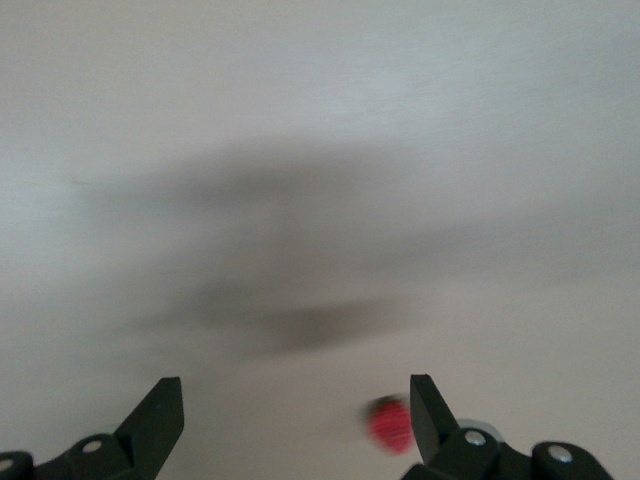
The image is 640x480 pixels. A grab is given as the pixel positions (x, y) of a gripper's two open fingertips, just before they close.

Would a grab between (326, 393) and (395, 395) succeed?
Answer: No

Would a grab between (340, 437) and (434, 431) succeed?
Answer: Yes

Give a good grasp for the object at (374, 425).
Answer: [[355, 401], [424, 448]]

